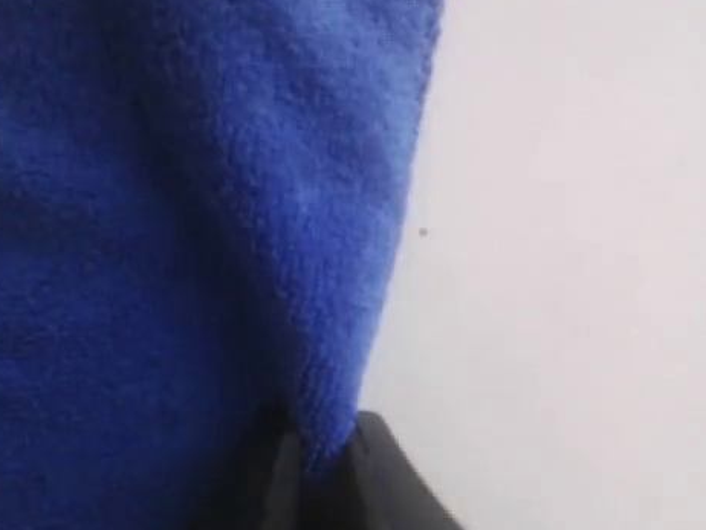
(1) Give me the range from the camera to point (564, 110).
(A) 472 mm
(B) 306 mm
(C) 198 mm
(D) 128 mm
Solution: D
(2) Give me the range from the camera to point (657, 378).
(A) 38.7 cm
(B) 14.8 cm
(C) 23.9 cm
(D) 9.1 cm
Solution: B
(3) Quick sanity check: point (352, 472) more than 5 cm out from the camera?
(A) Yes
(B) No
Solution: A
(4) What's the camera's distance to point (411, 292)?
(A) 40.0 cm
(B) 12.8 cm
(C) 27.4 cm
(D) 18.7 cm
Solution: B
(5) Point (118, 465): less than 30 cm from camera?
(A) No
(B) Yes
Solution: B
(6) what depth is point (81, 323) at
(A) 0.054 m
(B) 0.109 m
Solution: B
